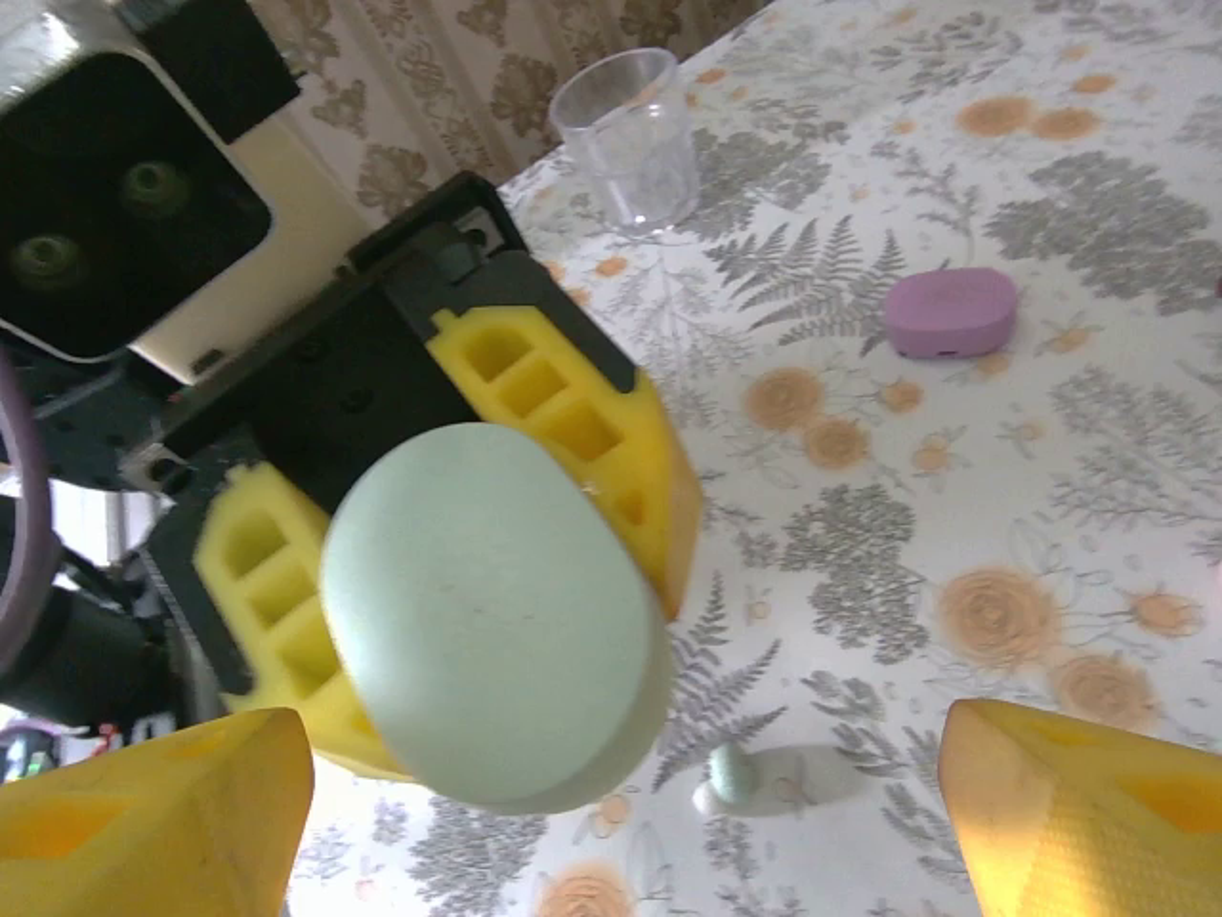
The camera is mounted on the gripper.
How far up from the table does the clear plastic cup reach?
86 millimetres
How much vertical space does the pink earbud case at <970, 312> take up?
25 millimetres
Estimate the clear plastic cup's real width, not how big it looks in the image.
76 millimetres
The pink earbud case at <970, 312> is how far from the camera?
342 millimetres
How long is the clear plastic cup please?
111 millimetres
